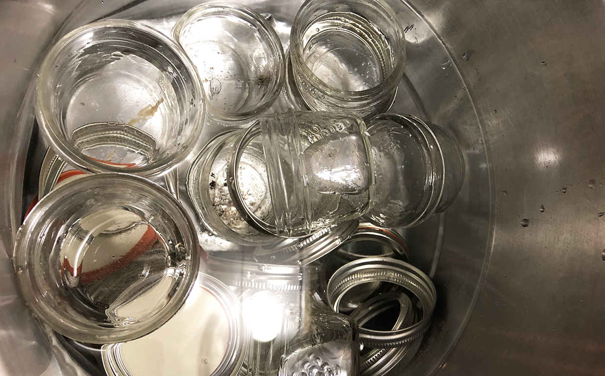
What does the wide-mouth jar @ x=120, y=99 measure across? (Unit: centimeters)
Around 9.0 cm
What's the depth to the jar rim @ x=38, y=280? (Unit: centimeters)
Around 22.6 cm
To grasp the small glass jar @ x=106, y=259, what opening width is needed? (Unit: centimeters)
Around 9.2 cm
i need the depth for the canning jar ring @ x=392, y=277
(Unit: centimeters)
Around 31.9 cm
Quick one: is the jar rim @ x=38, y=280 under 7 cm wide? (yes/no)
No
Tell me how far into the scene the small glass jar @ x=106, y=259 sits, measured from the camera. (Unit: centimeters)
Around 25.4 cm
